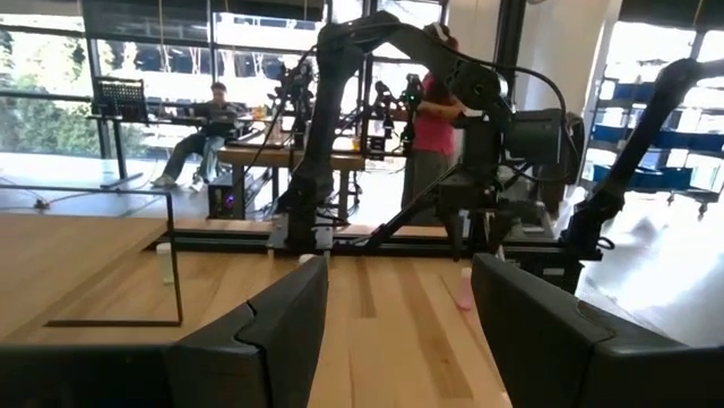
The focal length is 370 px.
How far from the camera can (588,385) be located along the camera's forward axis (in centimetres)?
5.8

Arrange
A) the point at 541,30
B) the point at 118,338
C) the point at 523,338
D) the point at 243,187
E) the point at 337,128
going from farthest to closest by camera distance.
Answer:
the point at 541,30 → the point at 243,187 → the point at 337,128 → the point at 118,338 → the point at 523,338

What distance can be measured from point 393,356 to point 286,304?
42.1 centimetres

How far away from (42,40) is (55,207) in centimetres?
179.5

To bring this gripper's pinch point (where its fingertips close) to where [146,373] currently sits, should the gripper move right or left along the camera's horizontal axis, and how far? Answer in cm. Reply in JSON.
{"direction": "left", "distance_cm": 3.2}

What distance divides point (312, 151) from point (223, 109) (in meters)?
3.56

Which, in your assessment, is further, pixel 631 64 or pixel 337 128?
pixel 631 64

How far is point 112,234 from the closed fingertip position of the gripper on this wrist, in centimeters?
39.7

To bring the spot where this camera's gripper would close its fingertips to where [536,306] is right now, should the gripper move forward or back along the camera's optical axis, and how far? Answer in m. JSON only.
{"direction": "back", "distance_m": 0.037}

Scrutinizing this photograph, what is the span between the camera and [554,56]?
390.7 centimetres

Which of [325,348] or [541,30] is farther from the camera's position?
[541,30]

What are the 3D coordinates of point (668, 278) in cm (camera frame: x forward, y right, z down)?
(280.4, 233.9, 54.6)

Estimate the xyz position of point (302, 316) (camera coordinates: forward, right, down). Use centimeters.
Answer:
(7.7, -1.3, 2.3)

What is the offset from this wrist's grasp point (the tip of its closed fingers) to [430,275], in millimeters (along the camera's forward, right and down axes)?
(573, 110, 108)

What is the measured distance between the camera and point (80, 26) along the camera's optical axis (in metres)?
3.64

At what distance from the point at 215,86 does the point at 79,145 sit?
164.6 cm

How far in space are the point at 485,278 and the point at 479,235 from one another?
0.69m

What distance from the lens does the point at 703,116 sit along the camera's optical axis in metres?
4.15

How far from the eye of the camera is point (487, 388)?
0.41m

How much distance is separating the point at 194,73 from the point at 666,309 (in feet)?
14.58

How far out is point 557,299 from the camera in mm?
74

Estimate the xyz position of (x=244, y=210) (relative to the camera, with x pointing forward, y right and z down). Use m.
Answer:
(2.108, -0.696, 0.015)

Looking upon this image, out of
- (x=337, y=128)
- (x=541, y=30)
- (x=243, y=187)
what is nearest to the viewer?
(x=337, y=128)

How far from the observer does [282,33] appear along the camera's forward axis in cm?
364.2

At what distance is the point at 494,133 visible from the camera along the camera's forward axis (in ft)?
1.67

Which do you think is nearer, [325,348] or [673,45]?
[325,348]

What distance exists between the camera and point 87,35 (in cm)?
365.8
